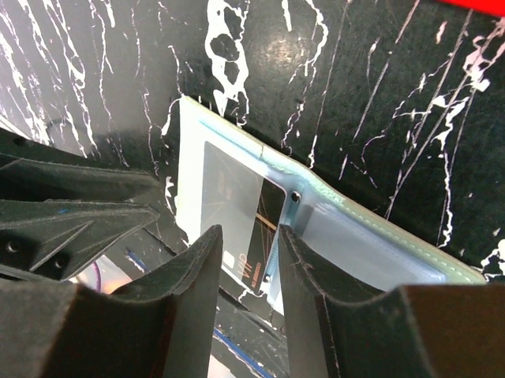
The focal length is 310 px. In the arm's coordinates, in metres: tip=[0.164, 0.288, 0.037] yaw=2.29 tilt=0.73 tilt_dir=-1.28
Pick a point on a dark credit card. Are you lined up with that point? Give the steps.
Dark credit card: at (241, 201)
Where the gripper would land, going straight down: (267, 219)
Gap right in the image ≈ -0.019 m
Gap up in the image ≈ 0.003 m
Image right, in the arm's axes = (cos(yaw), sin(yaw)) = (cos(2.29), sin(2.29)) = (-0.659, 0.752)
Image up, in the arm's axes = (-sin(yaw), cos(yaw)) = (-0.752, -0.659)
Move = gap right × image right + gap up × image up = -0.019 × (-0.659, 0.752) + 0.003 × (-0.752, -0.659) = (0.010, -0.016) m
New position = tip + move = (0.164, 0.288) + (0.010, -0.016) = (0.174, 0.272) m
Distance to move = √(0.010² + (-0.016)²) = 0.019 m
Lined up (within 0.02 m)? 0.019 < 0.02, so yes
